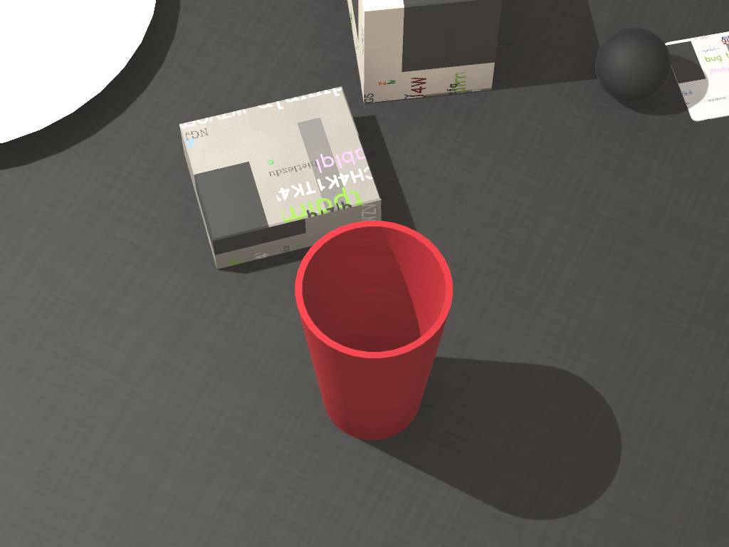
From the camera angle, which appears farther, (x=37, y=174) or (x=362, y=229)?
(x=37, y=174)

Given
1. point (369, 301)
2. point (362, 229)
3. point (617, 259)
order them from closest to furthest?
point (362, 229)
point (369, 301)
point (617, 259)

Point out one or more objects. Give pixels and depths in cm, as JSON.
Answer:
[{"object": "cup", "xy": [373, 312], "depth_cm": 75.5}]

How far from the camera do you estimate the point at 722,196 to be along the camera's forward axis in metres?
0.835

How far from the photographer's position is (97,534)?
741 mm

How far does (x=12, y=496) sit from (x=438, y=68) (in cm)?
30.9

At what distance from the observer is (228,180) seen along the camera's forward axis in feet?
2.637

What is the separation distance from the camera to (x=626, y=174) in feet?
2.760

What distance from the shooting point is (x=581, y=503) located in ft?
2.460

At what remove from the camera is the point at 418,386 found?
28.52 inches

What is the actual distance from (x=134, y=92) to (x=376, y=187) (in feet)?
0.510

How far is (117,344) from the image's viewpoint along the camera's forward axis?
790 mm

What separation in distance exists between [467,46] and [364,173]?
9.0 centimetres

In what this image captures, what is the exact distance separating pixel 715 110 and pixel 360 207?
0.208 metres

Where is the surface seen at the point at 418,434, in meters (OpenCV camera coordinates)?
(0.026, 0.077, 0.767)

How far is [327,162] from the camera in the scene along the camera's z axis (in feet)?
2.656

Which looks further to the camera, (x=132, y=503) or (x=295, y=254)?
(x=295, y=254)

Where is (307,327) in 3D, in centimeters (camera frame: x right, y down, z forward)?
(-2.4, 2.3, 67.9)
